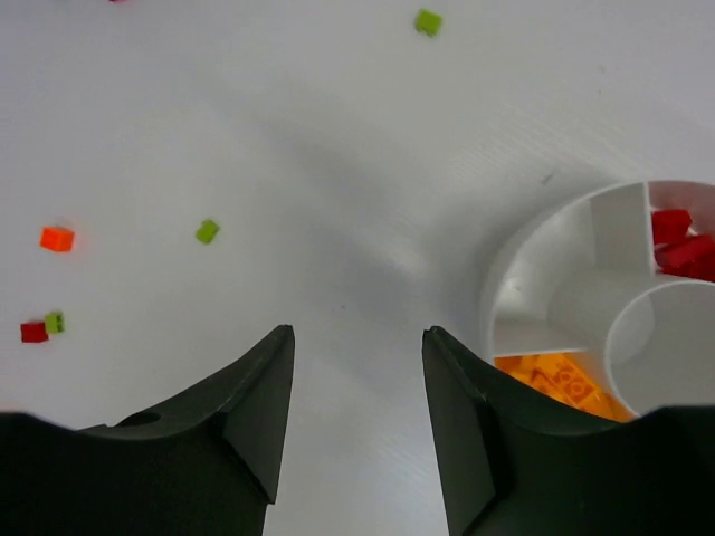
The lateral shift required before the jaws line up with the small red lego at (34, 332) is 26 cm left.
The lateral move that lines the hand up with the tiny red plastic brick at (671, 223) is 17 cm right.
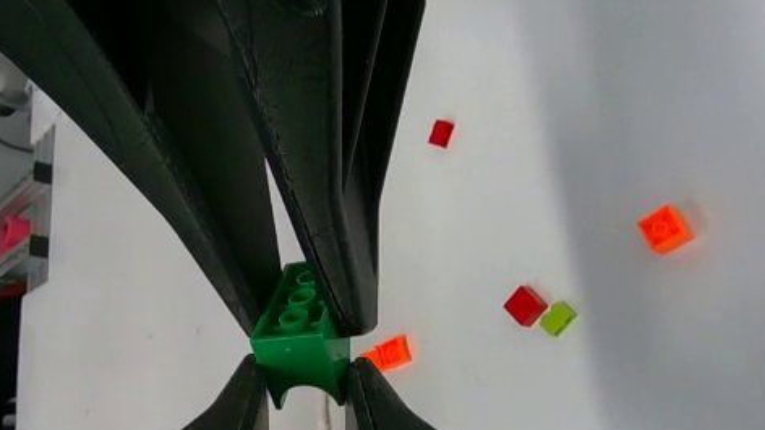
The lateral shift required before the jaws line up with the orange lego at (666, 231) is 16 cm right.
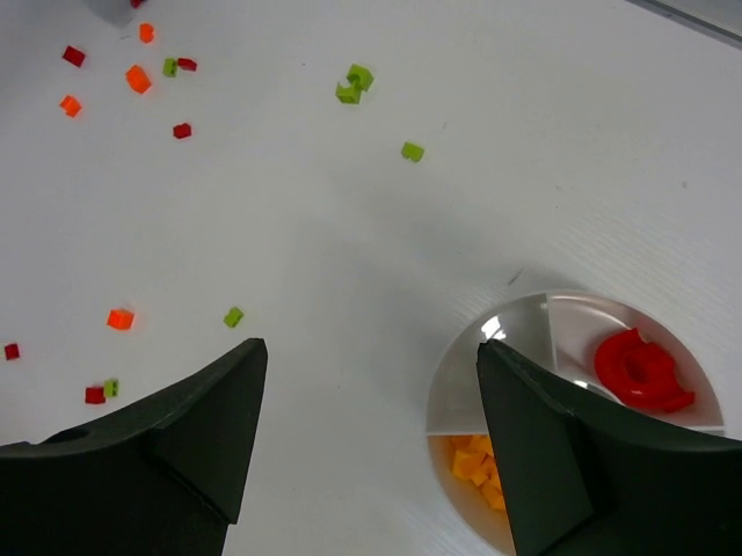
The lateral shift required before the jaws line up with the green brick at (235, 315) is 12 cm left.
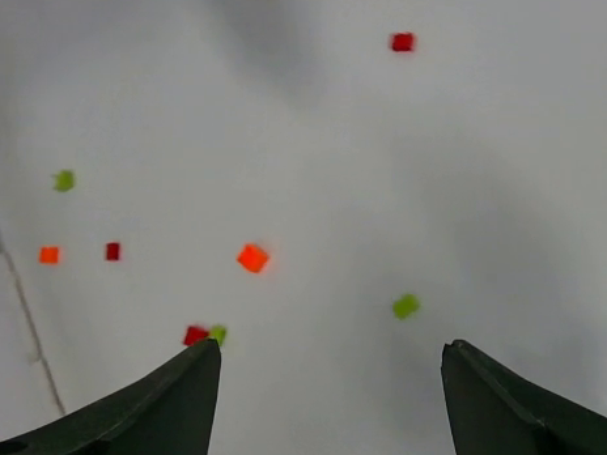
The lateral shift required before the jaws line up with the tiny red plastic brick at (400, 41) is 5 cm right.
